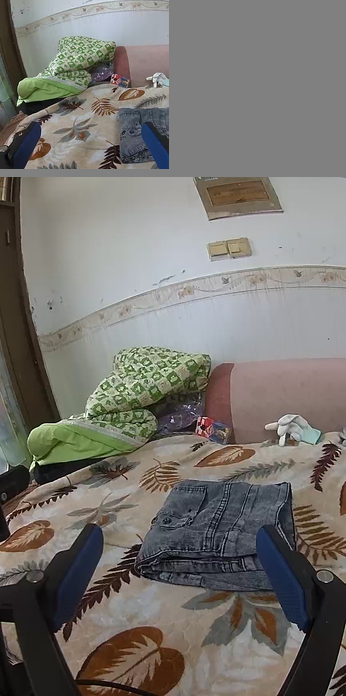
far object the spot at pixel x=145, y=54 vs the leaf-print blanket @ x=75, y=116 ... the spot at pixel x=145, y=54
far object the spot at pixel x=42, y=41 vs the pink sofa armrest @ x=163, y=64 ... the spot at pixel x=42, y=41
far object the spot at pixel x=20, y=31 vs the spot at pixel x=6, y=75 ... the spot at pixel x=20, y=31
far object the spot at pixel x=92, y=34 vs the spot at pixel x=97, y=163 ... the spot at pixel x=92, y=34
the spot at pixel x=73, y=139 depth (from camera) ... 40.8 centimeters
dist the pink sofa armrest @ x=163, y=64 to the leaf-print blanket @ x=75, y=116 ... 61.7 centimeters
